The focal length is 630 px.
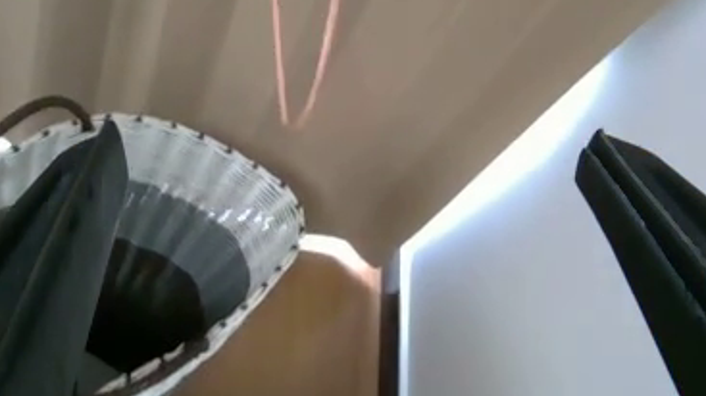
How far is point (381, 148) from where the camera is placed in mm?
1115

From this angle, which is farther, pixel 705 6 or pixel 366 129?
pixel 366 129

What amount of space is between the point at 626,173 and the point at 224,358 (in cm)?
103.7

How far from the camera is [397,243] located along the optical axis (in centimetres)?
130.9

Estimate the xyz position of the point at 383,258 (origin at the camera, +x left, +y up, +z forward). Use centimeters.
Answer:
(-6.5, -12.8, 135.5)

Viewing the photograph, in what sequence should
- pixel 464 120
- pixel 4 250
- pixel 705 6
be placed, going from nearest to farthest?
pixel 4 250 → pixel 705 6 → pixel 464 120

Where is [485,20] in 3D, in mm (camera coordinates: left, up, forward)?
(-182, 245, 870)

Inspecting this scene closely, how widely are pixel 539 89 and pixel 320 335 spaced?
61.0 cm

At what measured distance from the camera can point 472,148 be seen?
1.059 metres

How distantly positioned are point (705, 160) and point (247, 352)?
2.581ft

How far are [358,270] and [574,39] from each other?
25.63 inches

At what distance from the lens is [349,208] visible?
125.7 centimetres

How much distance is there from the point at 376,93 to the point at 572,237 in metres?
0.367

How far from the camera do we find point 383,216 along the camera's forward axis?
1258mm

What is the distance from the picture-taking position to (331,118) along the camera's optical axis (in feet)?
3.492

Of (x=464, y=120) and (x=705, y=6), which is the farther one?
(x=464, y=120)

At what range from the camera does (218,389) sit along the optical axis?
1.089m

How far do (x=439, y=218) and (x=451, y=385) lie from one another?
322 mm

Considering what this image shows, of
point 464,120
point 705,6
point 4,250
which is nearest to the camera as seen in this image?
point 4,250

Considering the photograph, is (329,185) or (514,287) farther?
(329,185)

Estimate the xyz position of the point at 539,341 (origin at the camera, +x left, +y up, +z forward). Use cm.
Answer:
(-24.8, -19.1, 86.4)

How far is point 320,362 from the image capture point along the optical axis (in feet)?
3.923

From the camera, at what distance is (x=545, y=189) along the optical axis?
939mm
